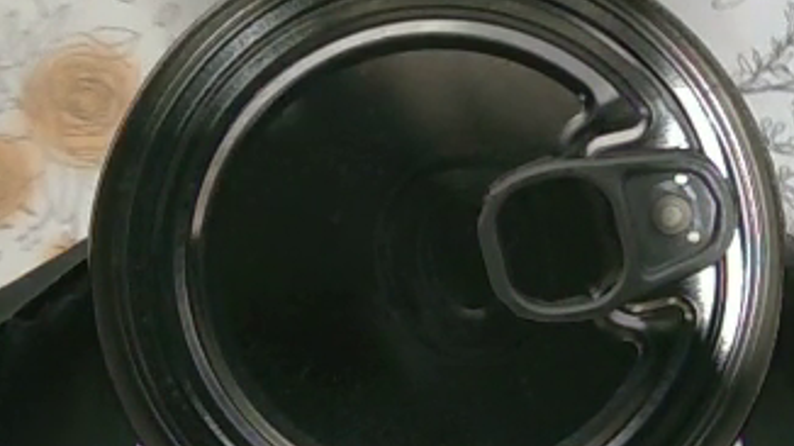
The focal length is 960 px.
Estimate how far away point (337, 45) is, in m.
0.120
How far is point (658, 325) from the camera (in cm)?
12.4
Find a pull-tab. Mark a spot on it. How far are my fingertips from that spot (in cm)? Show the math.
Where the fingertips would meet: pixel (442, 228), depth ≈ 14.9 cm
Pull-tab: pixel (588, 237), depth ≈ 12.2 cm
Forward = object depth - fingertip depth = 12.2 - 14.9 = -2.7 cm
Right of the fingertips ≈ 1.9 cm
Down from the fingertips ≈ -0.2 cm
Distance = √(forward² + right² + down²) = √((-2.7)² + 1.9² + (-0.2)²) = 3.3 cm
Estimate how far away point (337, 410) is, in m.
0.125
